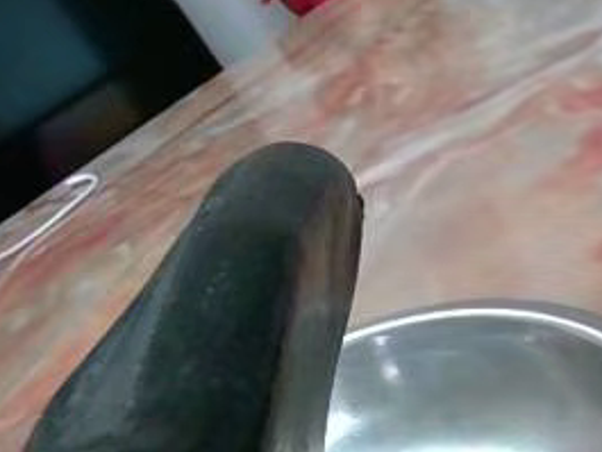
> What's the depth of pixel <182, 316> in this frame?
It's 2.5 inches away.
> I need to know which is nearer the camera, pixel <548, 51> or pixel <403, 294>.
Looks like pixel <403, 294>.
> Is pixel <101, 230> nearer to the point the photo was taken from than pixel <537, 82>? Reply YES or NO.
NO
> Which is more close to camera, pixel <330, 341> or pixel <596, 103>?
That would be pixel <330, 341>.
